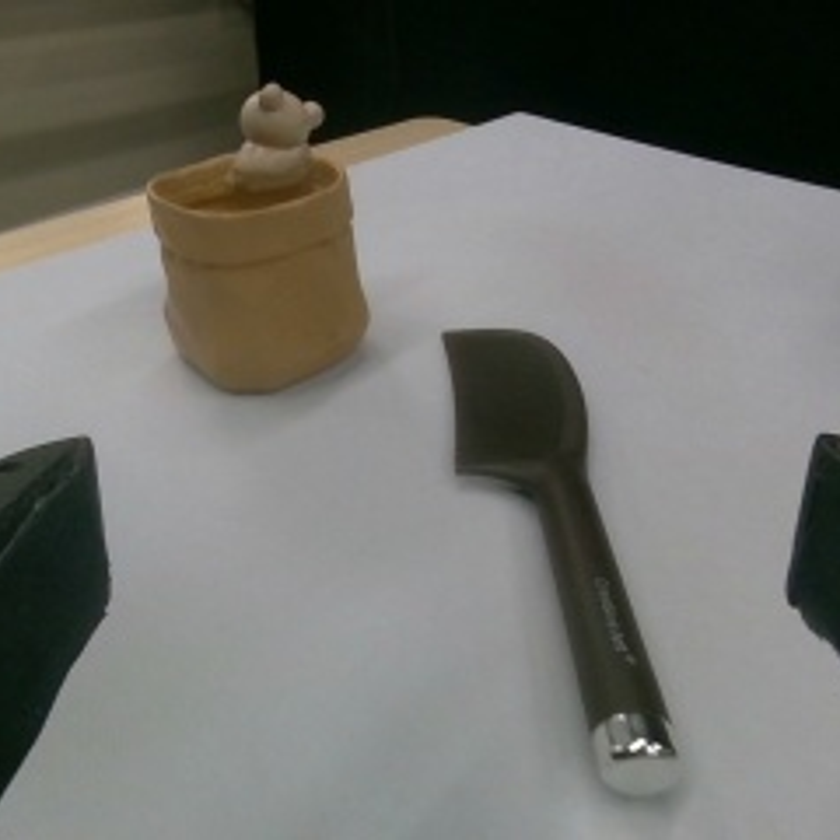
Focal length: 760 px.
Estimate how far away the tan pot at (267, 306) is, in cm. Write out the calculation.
Actual size ≈ 7.4 cm
Opposite edges: (168, 285), (355, 257)
Apparent size = √((355 - 168)² + (285 - 257)²) = 189 px
Depth = focal length × actual size / apparent size = 760 × 7.4 / 189 = 29.8 cm
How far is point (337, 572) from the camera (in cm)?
23.7
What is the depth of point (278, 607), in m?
0.23
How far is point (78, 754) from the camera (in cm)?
18.7
